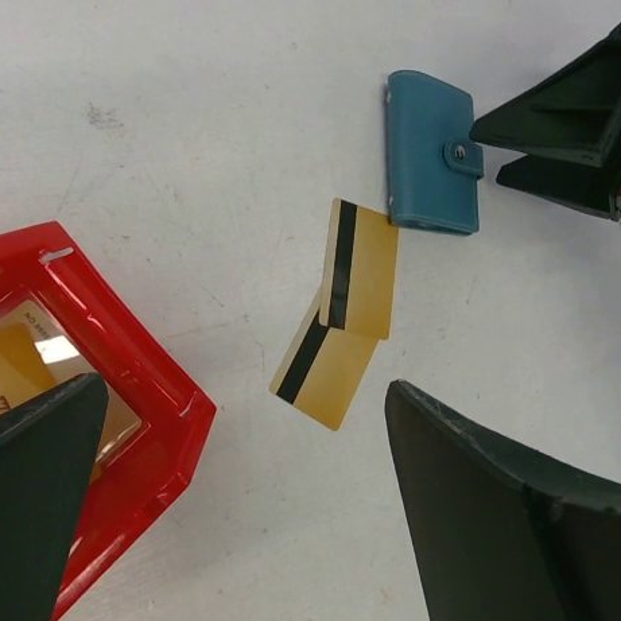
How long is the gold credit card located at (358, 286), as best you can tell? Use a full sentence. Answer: The estimate for the length of the gold credit card located at (358, 286) is 84 millimeters.
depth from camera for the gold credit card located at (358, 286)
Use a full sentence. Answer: The range from the camera to the gold credit card located at (358, 286) is 344 millimeters.
